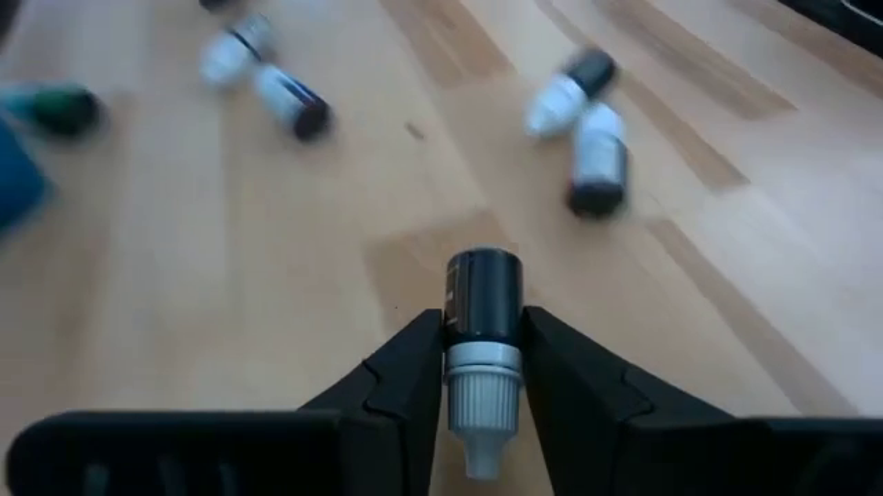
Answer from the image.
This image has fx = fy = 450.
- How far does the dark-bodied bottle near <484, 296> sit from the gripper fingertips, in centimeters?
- 1.4 centimeters.
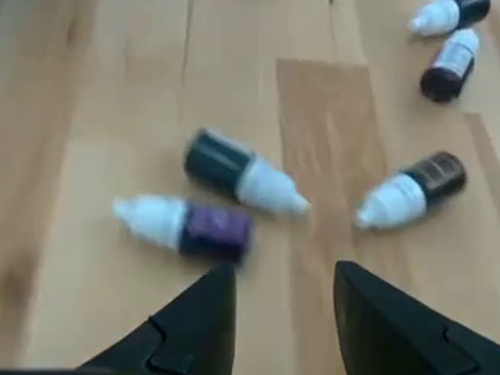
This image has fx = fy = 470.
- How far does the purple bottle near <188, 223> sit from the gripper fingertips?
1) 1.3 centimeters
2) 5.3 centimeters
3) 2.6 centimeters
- 2
